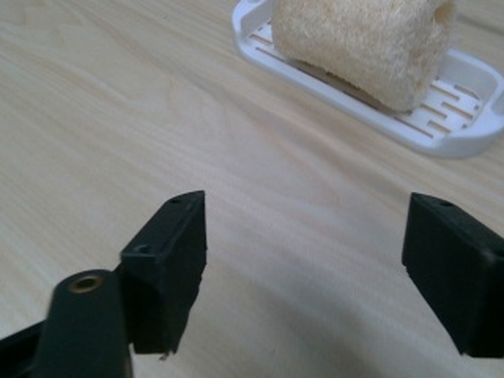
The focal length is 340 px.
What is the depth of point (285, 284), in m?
0.14
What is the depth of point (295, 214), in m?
0.15
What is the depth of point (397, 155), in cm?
17.1
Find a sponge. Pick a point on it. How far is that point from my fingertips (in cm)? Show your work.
Where the fingertips would meet: at (299, 208), depth: about 11.2 cm
Sponge: at (375, 41), depth: about 14.7 cm
Forward = object depth - fingertip depth = 14.7 - 11.2 = 3.5 cm
Right of the fingertips: about 3.6 cm
Down from the fingertips: about -7.0 cm
Straight-line distance = sqrt(forward^2 + right^2 + down^2) = sqrt(3.5^2 + 3.6^2 + (-7.0)^2) = 8.6 cm
